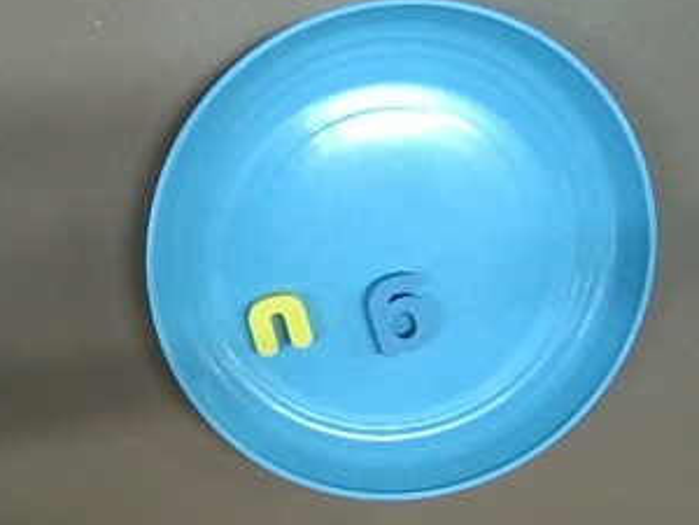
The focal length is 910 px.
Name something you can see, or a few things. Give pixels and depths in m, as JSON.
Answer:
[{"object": "dark blue letter", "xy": [401, 316], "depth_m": 0.375}]

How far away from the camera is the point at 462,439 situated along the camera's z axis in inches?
15.14

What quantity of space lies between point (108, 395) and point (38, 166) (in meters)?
0.10

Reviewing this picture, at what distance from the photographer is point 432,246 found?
14.70 inches

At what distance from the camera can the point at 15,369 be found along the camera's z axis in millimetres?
363

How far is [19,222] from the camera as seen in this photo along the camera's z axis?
0.35 m

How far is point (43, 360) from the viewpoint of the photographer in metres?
0.36

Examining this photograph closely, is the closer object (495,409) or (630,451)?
(495,409)

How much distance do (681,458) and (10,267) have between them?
302mm

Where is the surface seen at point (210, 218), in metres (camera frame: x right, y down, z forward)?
(-0.055, -0.017, 0.354)

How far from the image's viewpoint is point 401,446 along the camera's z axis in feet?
1.26

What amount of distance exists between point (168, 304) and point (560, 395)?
0.16 metres

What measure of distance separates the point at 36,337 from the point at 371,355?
0.14 m

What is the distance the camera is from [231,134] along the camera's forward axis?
34.6 cm

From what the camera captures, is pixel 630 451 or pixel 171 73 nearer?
pixel 171 73

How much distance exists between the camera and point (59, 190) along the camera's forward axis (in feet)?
1.15

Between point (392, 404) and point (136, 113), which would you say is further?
point (392, 404)

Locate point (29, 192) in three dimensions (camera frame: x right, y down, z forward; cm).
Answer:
(-12.8, -2.8, 34.9)
